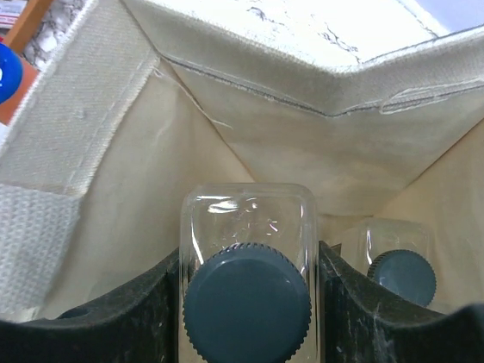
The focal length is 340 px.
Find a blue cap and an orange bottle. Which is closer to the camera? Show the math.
Blue cap: pixel (247, 314), depth ≈ 8.9 cm
Orange bottle: pixel (14, 75), depth ≈ 26.4 cm
Compare the depths: 8.9 < 26.4
Closer to the camera: blue cap
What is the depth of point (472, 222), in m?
0.16
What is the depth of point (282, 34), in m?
0.42
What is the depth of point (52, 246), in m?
0.11
